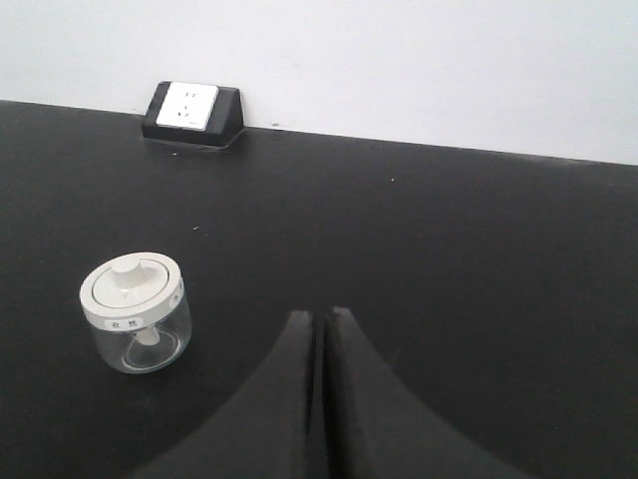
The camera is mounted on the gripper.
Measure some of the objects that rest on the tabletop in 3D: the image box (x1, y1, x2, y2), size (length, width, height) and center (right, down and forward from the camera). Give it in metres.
1. clear jar with white lid: [80, 252, 191, 374]; [0.077, 0.070, 0.103]; [-0.157, 0.064, 0.434] m

